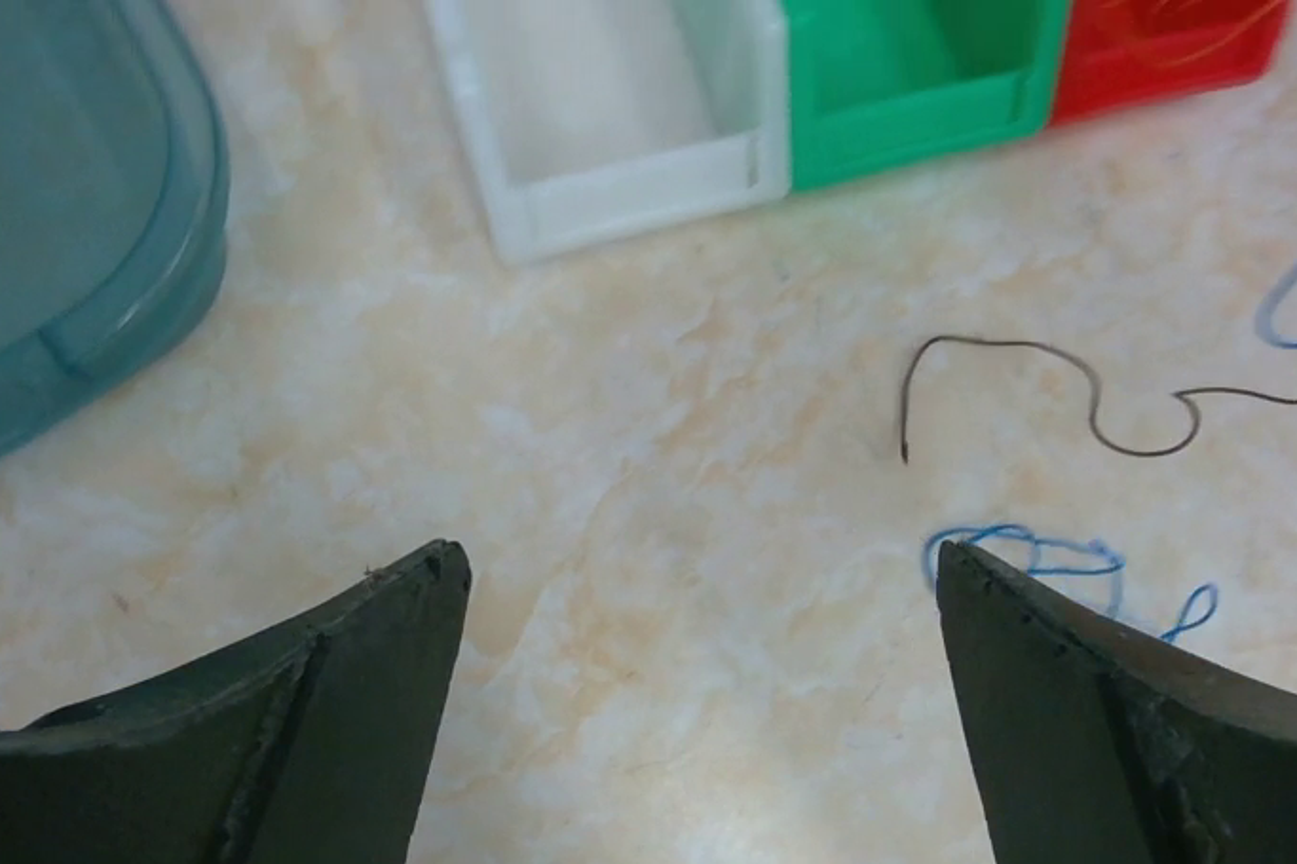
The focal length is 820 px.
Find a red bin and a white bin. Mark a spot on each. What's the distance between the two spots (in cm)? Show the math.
Red bin: pixel (1151, 48), depth ~ 34.6 cm
White bin: pixel (621, 103), depth ~ 36.3 cm
Gap across the image ~ 22.8 cm
Depth gap = 36.3 - 34.6 = 1.7 cm
Straight-line distance = sqrt(gap across the image**2 + depth gap**2) = sqrt(22.8**2 + 1.7**2) = 22.9 cm
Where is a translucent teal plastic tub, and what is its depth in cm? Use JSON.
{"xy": [50, 124], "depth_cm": 33.0}
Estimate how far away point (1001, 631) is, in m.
0.117
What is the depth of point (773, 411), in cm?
34.8
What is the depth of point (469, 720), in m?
0.311
